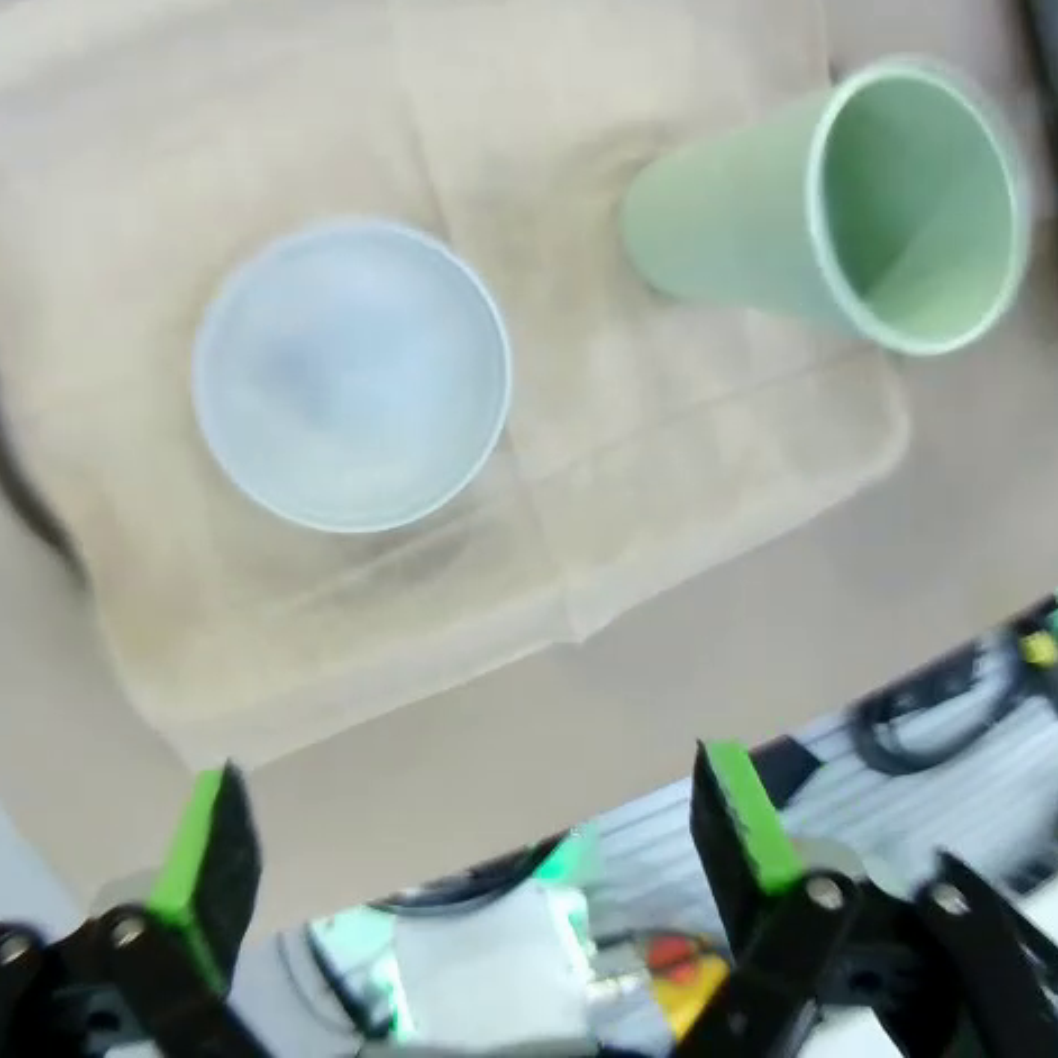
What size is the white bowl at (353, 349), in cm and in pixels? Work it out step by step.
Actual size: about 12.5 cm
Opposite edges: (352, 221), (352, 531)
Size in the image = 531 - 221 = 310 px
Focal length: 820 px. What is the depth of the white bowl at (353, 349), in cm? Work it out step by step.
Distance from the camera = focal length * actual size / size in the image = 820 * 12.5 / 310 = 33.1 cm
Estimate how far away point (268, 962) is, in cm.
58.9
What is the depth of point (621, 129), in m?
0.327
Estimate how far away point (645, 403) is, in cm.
36.4
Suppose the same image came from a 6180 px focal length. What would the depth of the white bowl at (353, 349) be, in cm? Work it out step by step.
Distance from the camera = focal length * actual size / size in the image = 6180 * 12.5 / 310 = 249.2 cm
